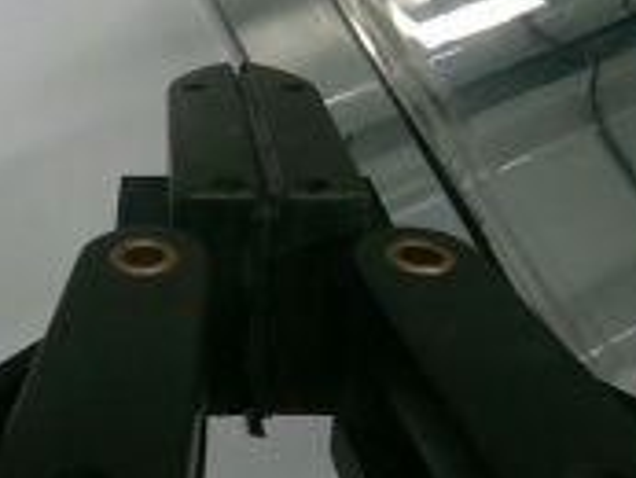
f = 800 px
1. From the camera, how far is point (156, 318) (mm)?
68 mm
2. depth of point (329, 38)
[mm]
171 mm
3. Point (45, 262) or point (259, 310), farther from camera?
point (45, 262)
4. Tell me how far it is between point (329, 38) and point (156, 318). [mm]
115 mm
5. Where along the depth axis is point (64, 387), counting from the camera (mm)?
59 mm
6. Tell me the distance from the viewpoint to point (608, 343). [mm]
165 mm
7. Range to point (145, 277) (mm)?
73 mm
